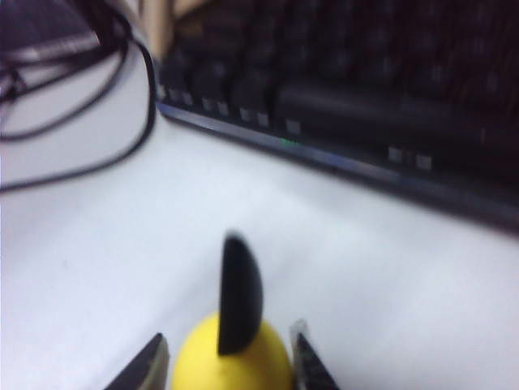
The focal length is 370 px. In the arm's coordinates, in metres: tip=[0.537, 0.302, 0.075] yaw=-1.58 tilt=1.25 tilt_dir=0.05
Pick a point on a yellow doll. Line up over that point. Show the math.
Yellow doll: pixel (236, 357)
Where the gripper would land: (229, 337)
Offset right in the image ≈ 0.005 m
Offset up in the image ≈ -0.009 m
Image right, in the arm's axes = (cos(yaw), sin(yaw)) = (cos(-1.58), sin(-1.58)) = (-0.009, -1.000)
Image up, in the arm's axes = (-sin(yaw), cos(yaw)) = (1.000, -0.009)
Move = offset right * image right + offset up * image up = 0.005 * (-0.009, -1.000) + (-0.009) * (1.000, -0.009) = (-0.009, -0.005) m
New position = tip + move = (0.537, 0.302) + (-0.009, -0.005) = (0.528, 0.297) m
Distance to move = sqrt((-0.009)^2 + (-0.005)^2) = 0.010 m
Lined up already (within 0.02 m)? 0.010 < 0.02, so yes
